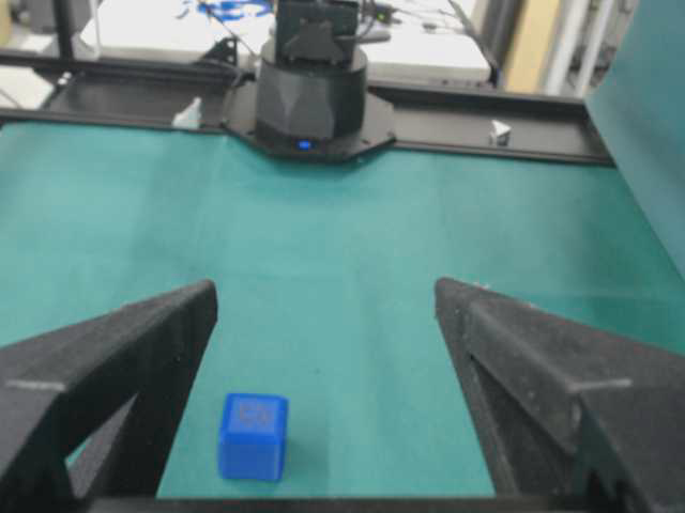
**Now find how far the arm bases at pixel (x=311, y=102) is from the point at (x=24, y=25).**
Roughly 249.6 centimetres in a straight line.

**The arm bases at pixel (x=311, y=102) is how far from the camera?**
The arm bases at pixel (x=311, y=102) sits about 70.6 centimetres away.

**what depth is the point at (x=498, y=205) at**
69.1 centimetres or so.

